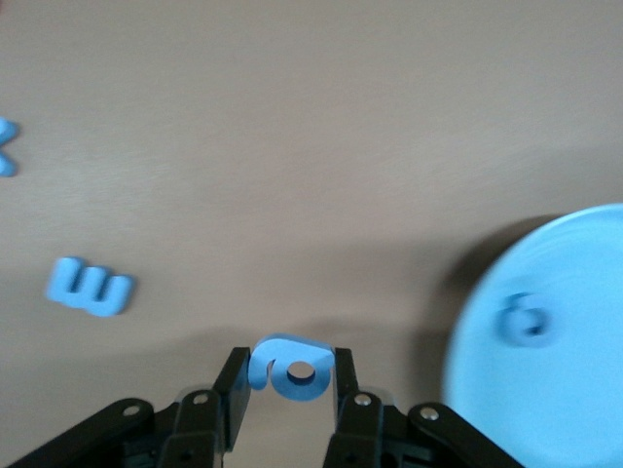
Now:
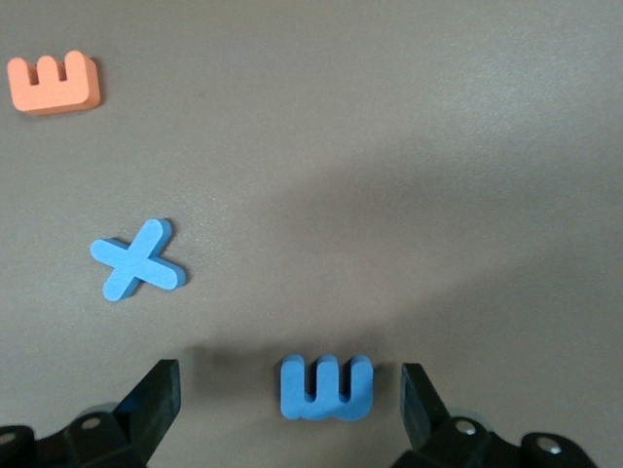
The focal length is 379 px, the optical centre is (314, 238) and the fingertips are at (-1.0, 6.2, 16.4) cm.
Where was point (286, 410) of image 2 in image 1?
[49, 292]
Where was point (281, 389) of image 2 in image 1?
[51, 277]
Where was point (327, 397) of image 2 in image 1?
[83, 293]
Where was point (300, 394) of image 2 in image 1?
[63, 285]
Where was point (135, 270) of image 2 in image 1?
out of view
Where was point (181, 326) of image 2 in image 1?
out of view
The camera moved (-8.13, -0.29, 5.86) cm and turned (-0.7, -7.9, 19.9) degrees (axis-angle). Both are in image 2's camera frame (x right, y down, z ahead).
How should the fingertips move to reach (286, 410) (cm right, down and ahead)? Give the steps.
In image 1: (49, 292)
Lens distortion: small
Without the rotation = (49, 292) rotated by (0.7, 7.9, -19.9) degrees = (150, 355)
Shift in x = 150 - 286 = -136 px
Pixels from centre = 150 - 314 = -164 px
Depth = (focal length · move right - pixels from centre · move ahead) / shift = (379 · (-8.13) - (-164) · 5.86) / (-136) = (-3081.27 - (-961.04)) / (-136) = -2120.23 / (-136) = 15.6 cm
Right of the camera = (x - centre x) · depth / focal length = (286 - 314) · 15.6 / 379 = -1.2 cm
Down from the camera = (y - centre y) · depth / focal length = (410 - 238) · 15.6 / 379 = 7.1 cm
From the fingertips = (right, down, depth) - fingertips = (-1.2, 7.1, 15.6) - (-1.0, 6.2, 16.4) = (-0.2, 0.9, -0.8) cm
Between the fingers? yes
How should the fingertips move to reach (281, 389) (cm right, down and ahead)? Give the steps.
In image 1: (51, 277)
Lens distortion: small
Without the rotation = (51, 277) rotated by (0.7, 7.9, -19.9) degrees = (147, 341)
Shift in x = 147 - 281 = -134 px
Pixels from centre = 147 - 314 = -167 px
Depth = (focal length · move right - pixels from centre · move ahead) / shift = (379 · (-8.13) - (-167) · 5.86) / (-134) = (-3081.27 - (-978.62)) / (-134) = -2102.65 / (-134) = 15.7 cm
Right of the camera = (x - centre x) · depth / focal length = (281 - 314) · 15.7 / 379 = -1.4 cm
Down from the camera = (y - centre y) · depth / focal length = (389 - 238) · 15.7 / 379 = 6.3 cm
From the fingertips = (right, down, depth) - fingertips = (-1.4, 6.3, 15.7) - (-1.0, 6.2, 16.4) = (-0.4, 0.1, -0.7) cm
Between the fingers? yes
